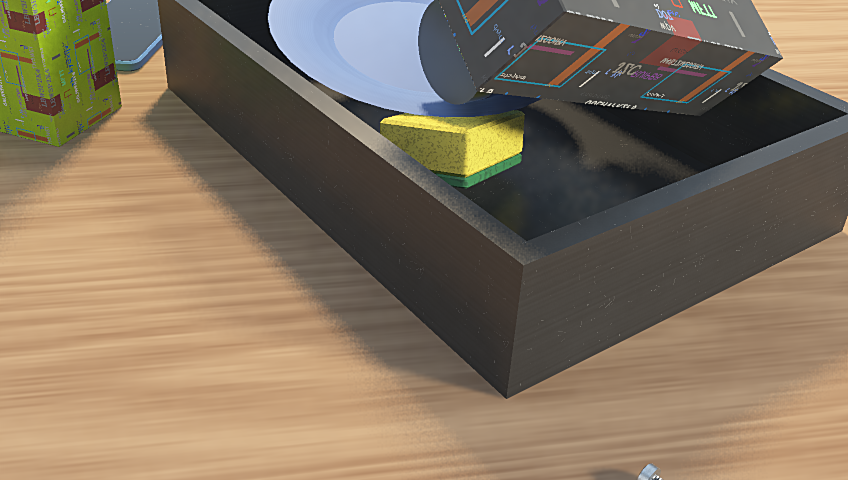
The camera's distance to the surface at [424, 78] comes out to fifty-nine centimetres.
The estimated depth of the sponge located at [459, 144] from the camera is fifty-one centimetres.
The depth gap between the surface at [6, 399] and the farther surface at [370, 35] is twenty-one centimetres.
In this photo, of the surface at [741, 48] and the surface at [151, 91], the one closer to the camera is the surface at [741, 48].
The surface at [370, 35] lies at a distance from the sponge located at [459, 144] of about fifteen centimetres.
